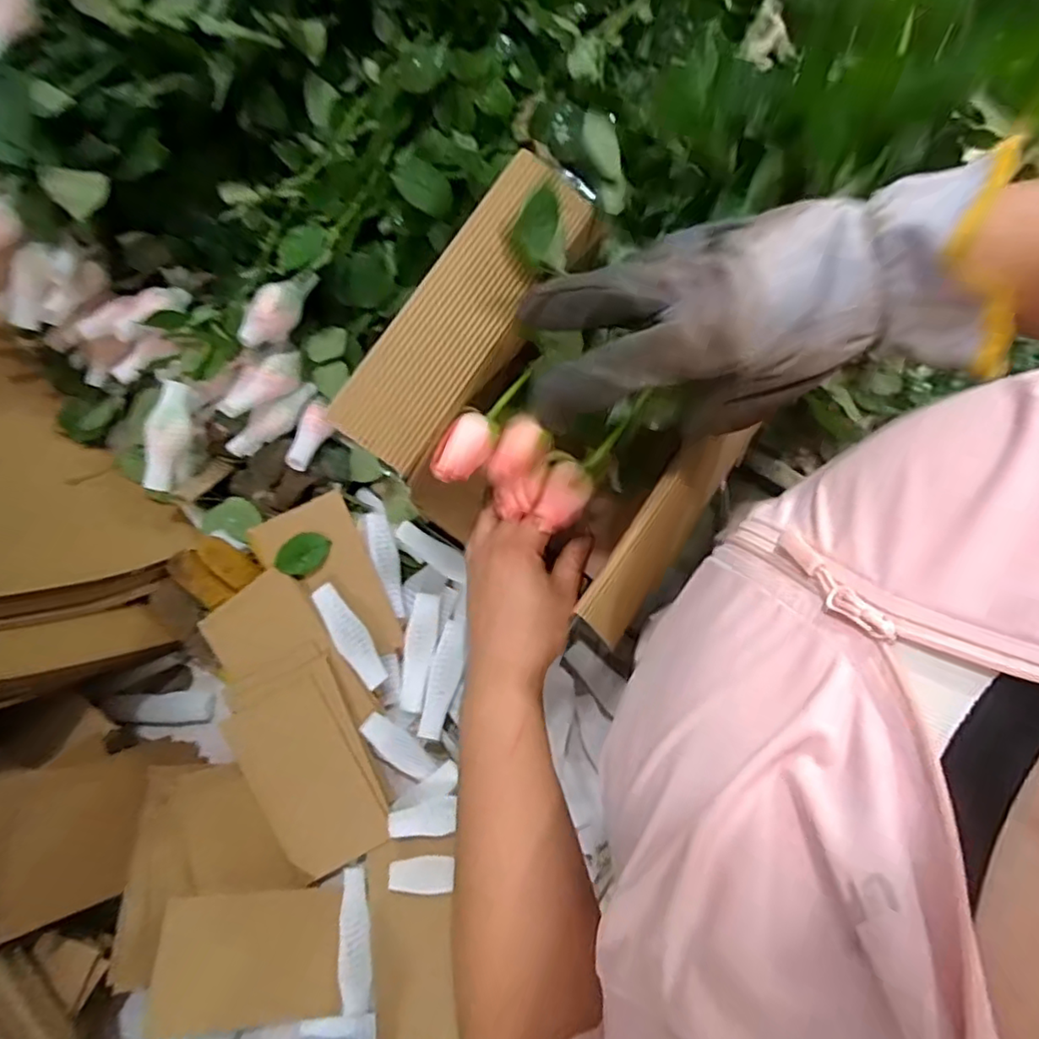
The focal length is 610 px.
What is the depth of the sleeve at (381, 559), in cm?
51.9
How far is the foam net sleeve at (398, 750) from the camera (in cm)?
48.6
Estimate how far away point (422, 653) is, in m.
0.496
